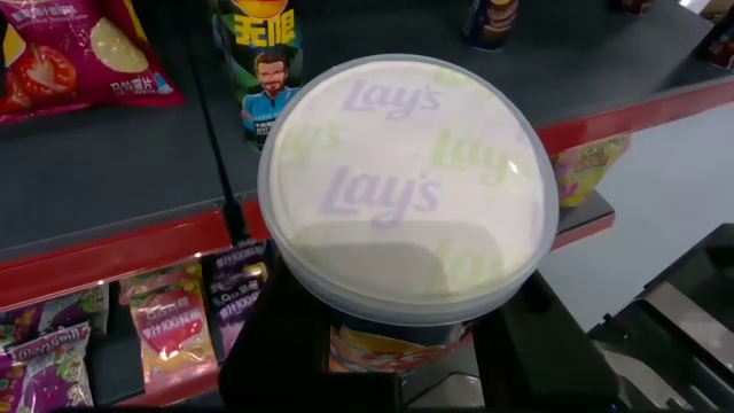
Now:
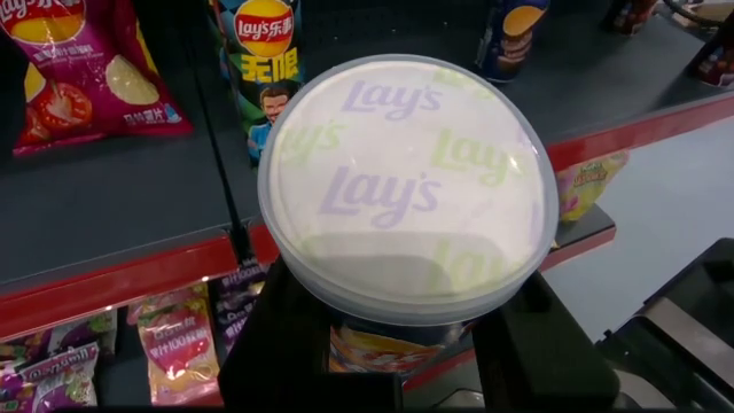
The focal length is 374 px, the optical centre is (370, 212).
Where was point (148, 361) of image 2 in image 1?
[141, 342]
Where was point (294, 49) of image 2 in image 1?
[290, 11]
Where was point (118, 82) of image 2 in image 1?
[104, 47]
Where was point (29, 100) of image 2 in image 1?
[8, 64]
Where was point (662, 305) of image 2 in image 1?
[662, 289]
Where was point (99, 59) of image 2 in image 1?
[82, 21]
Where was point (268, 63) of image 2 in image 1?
[264, 25]
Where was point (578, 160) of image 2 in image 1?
[578, 142]
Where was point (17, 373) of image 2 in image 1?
[6, 352]
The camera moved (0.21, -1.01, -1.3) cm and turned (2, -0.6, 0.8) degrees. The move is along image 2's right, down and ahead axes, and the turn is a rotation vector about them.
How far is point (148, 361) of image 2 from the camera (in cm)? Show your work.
Same point in image 1: (141, 342)
Lens distortion: small
With the camera's turn undone = (141, 342) rotated by (-2, 0.6, -0.8) degrees = (145, 359)
Disparity in x = 145 - 148 = -3 px, too small to triangulate
Estimated depth ~ 62.3 cm
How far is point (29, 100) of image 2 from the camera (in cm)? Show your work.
Same point in image 1: (8, 64)
Lens distortion: too large to triangulate
Estimated depth ~ 36.1 cm
